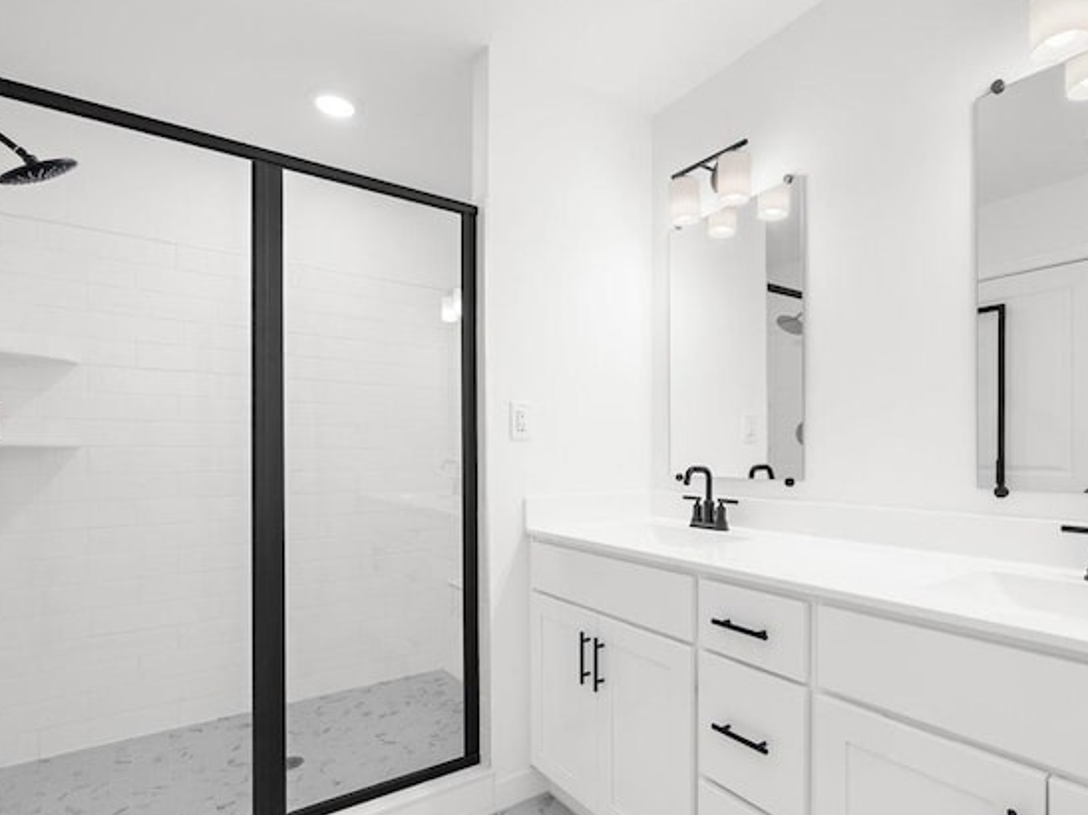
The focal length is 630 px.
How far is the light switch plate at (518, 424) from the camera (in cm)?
207.6
